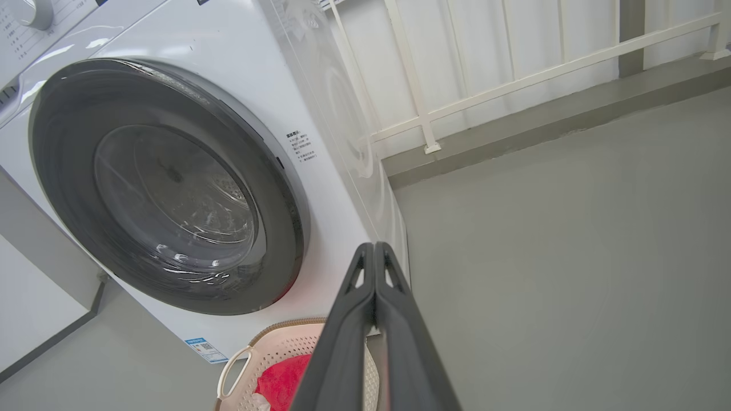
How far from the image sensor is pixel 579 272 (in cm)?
57.2

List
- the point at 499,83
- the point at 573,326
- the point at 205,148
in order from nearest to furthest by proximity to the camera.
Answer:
the point at 205,148, the point at 573,326, the point at 499,83

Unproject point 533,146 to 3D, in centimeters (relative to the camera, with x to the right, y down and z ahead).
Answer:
(71.7, -24.3, 113.8)

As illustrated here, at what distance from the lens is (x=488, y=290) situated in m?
0.627

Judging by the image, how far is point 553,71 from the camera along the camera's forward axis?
1.094 metres

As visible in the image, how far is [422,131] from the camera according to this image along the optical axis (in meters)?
1.216

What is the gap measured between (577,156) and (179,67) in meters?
1.140

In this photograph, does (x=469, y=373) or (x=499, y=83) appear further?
(x=499, y=83)

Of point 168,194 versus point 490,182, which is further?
point 490,182

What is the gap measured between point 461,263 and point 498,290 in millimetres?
127

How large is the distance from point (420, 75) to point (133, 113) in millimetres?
1095

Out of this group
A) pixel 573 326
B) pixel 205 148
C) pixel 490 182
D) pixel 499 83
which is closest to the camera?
pixel 205 148

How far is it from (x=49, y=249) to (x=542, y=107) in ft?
8.198

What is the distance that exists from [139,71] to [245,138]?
14.9cm

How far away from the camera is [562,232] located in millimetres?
682

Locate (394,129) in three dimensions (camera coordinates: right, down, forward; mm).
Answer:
(142, -323, 1197)

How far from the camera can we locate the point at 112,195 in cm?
51.6

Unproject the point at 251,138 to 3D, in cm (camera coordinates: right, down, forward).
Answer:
(-14.7, -8.8, 37.3)

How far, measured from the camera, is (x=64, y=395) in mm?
936

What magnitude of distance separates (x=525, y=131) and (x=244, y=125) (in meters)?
1.174

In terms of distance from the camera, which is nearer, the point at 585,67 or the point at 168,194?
the point at 168,194

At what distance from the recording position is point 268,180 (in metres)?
0.403

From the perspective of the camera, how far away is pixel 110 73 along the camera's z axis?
1.125 feet
